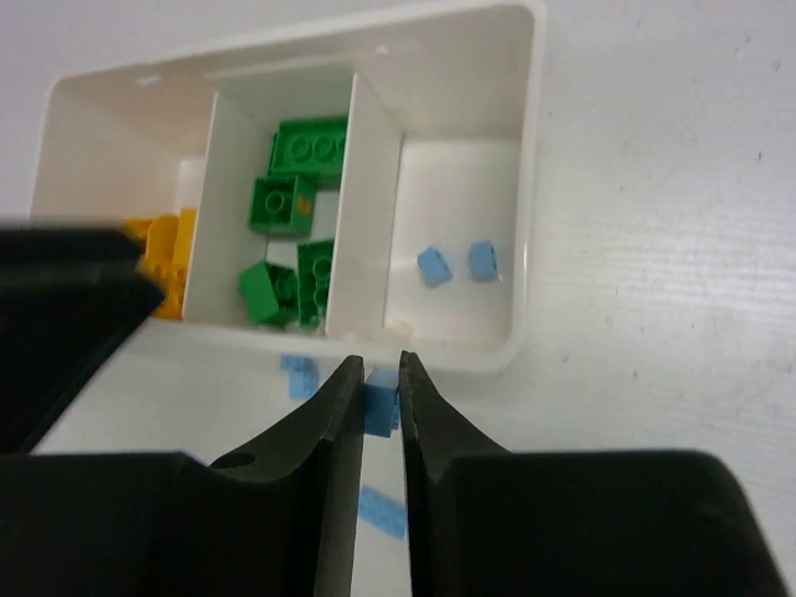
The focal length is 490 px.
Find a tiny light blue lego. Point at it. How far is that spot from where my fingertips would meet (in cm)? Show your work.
Where the fingertips would meet: at (383, 365), depth ≈ 14.9 cm
Tiny light blue lego: at (379, 510), depth ≈ 26.9 cm
Ahead = object depth - fingertip depth = 26.9 - 14.9 = 12.0 cm
Right of the fingertips ≈ -0.6 cm
Down from the fingertips ≈ 9.5 cm
Distance = sqrt(ahead^2 + right^2 + down^2) = sqrt(12.0^2 + (-0.6)^2 + 9.5^2) = 15.3 cm
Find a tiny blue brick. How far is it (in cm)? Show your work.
Location: (435, 270)
Opposite edges: (425, 250), (441, 282)
Span in pixels = sqrt((441 - 425)^2 + (282 - 250)^2) = 36 px
Real span ≈ 1.9 cm
Distance from the camera = focal length * real span / span in pixels = 490 * 1.9 / 36 = 25.9 cm
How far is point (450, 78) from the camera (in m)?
0.227
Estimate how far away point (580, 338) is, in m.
0.243
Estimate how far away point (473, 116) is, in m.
0.255
